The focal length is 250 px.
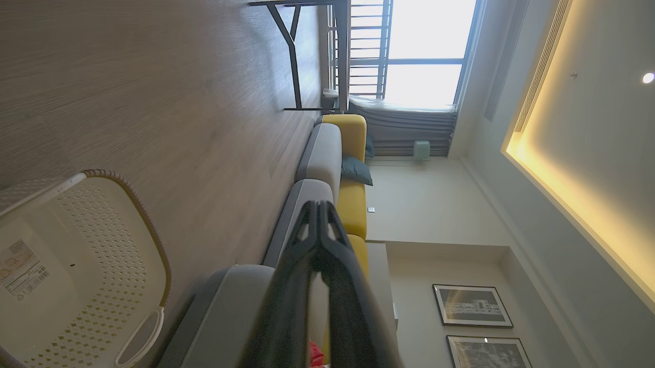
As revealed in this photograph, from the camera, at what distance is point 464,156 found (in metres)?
3.654

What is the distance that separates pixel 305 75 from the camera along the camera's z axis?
7.652ft

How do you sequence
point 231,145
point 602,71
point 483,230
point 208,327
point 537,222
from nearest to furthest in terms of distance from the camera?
point 208,327 < point 231,145 < point 602,71 < point 537,222 < point 483,230

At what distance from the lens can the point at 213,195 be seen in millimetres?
909

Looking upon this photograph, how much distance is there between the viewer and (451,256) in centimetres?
249.8

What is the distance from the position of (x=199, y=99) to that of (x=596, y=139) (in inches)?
96.38

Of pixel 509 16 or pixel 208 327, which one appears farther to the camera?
pixel 509 16

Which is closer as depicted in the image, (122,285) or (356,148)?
(122,285)

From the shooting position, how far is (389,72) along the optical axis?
342.1cm

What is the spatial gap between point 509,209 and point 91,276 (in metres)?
3.198

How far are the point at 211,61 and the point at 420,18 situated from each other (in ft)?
9.966

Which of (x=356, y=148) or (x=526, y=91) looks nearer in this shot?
(x=526, y=91)

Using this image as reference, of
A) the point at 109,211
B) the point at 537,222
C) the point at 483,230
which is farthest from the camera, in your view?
the point at 483,230

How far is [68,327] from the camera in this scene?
40.2 centimetres

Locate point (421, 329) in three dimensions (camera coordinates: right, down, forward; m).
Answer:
(0.778, 1.244, 1.987)

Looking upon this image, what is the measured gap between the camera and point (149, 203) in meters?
0.617

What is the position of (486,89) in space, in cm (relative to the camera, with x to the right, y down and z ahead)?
(203.2, -109.1, 310.2)

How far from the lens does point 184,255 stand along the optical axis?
2.487 ft

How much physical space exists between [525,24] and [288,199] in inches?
114.48

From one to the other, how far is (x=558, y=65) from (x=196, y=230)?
2866mm

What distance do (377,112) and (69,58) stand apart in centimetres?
341.6

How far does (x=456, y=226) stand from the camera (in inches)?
102.26

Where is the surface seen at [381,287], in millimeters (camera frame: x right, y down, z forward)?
(453, 904, 2015)
